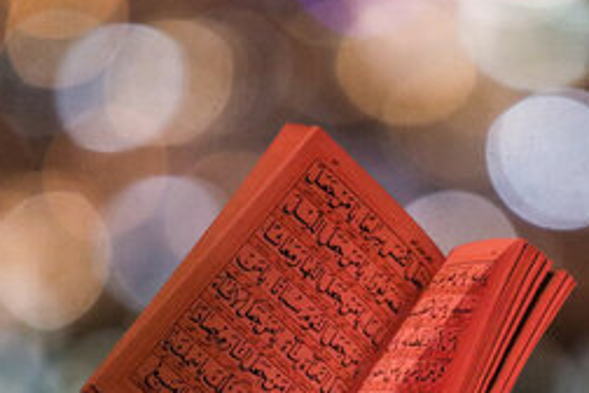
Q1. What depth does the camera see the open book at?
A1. about 25.4 inches

